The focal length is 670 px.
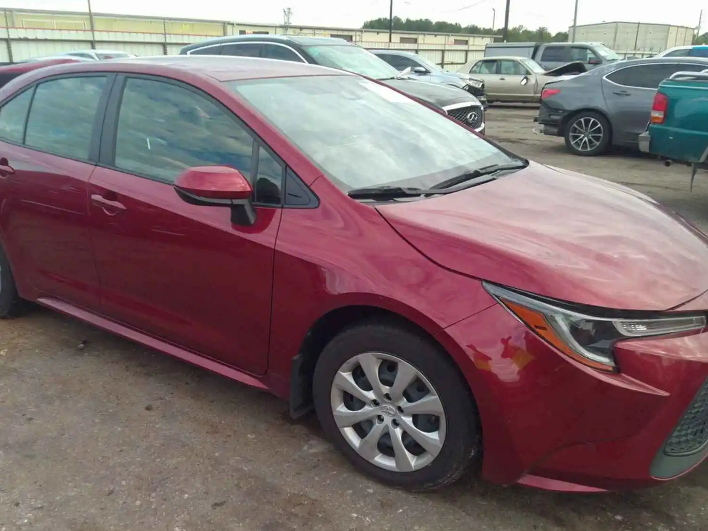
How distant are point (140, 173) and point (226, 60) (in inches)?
34.2

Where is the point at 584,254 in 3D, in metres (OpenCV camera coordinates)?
(0.84, -0.04, 2.48)

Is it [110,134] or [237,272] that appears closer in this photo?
[237,272]

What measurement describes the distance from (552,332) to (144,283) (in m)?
1.99

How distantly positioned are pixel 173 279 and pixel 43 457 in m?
0.98

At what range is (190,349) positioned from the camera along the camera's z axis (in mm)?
3230

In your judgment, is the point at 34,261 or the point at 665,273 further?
the point at 34,261

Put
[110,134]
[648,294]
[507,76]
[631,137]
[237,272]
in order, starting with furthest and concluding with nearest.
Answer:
[507,76]
[631,137]
[110,134]
[237,272]
[648,294]

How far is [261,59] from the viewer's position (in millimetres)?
3848

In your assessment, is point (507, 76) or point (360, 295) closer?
point (360, 295)

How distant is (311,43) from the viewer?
33.4 feet

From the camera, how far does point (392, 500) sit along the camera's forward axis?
8.65 feet

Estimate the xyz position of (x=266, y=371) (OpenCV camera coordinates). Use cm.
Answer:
(-39, 47, 295)

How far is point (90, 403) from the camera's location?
3.35 m

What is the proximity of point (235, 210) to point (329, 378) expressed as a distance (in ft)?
2.68

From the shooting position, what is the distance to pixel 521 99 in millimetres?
19073

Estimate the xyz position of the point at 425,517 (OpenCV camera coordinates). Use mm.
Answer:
(277, 974, 2549)

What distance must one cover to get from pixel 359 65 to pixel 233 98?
7.72 meters

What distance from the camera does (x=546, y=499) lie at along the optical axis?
2.69m

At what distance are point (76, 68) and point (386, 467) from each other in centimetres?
280

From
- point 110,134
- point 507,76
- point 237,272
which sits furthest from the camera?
point 507,76

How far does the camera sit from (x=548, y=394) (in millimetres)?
2248

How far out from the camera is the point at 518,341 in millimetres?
2255
